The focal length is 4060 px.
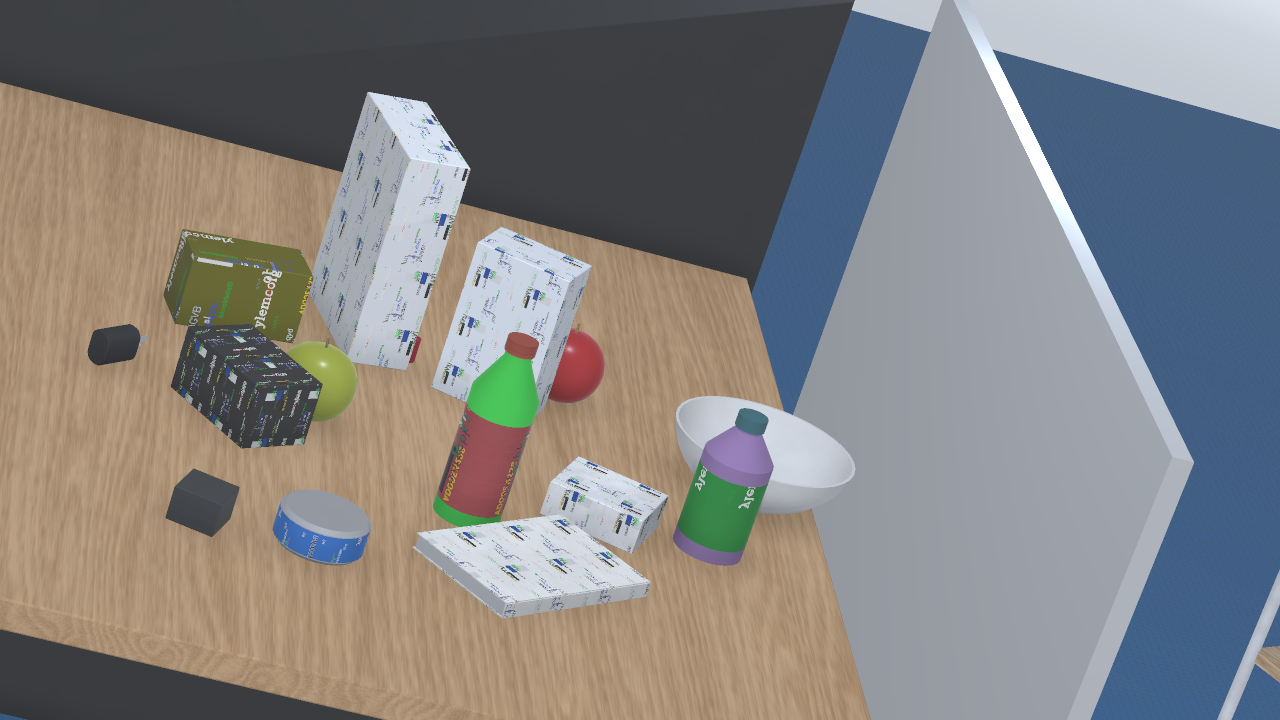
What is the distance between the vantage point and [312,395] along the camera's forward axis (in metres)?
3.830

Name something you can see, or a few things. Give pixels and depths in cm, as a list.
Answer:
- bottle (726, 492): 387.1 cm

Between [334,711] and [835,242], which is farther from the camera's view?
[835,242]

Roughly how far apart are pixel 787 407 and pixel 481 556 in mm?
2750

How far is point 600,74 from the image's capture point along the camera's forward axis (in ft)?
14.856

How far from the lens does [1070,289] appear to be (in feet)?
12.516

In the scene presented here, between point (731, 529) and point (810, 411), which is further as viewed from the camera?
point (810, 411)

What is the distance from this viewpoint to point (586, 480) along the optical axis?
389.4 cm

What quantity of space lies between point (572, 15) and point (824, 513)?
2.028 ft

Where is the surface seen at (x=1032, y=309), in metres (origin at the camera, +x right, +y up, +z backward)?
(0.379, 0.049, -3.917)

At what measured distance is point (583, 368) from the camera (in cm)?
410.4

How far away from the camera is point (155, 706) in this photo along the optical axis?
480.3 centimetres

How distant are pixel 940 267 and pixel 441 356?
22.29 inches

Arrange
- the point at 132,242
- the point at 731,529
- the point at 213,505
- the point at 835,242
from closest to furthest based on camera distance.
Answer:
the point at 213,505 < the point at 731,529 < the point at 132,242 < the point at 835,242

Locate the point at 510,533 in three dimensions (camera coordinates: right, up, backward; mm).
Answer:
(-121, -162, -3781)

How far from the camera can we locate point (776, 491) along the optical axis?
3.982m

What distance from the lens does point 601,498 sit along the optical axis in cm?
386.6

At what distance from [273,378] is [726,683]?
1.711ft
